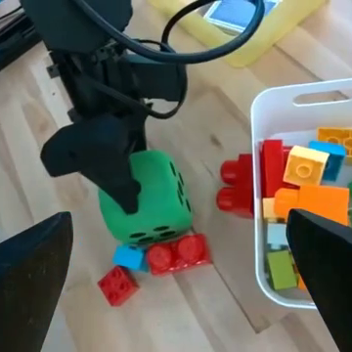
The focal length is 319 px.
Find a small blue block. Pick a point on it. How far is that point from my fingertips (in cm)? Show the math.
Where the fingertips would meet: pixel (188, 230), depth ≈ 10.9 cm
Small blue block: pixel (128, 256), depth ≈ 34.0 cm
Ahead = object depth − fingertip depth = 34.0 − 10.9 = 23.1 cm
Right of the fingertips ≈ -4.2 cm
Down from the fingertips ≈ 6.8 cm
Total distance = √(ahead² + right² + down²) = √(23.1² + (-4.2)² + 6.8²) = 24.4 cm
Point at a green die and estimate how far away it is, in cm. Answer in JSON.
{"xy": [144, 207], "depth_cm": 30.7}
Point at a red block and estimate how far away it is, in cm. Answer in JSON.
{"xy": [177, 255], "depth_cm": 32.8}
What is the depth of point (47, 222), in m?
0.094
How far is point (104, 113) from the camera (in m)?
0.271
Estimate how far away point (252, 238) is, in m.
0.336
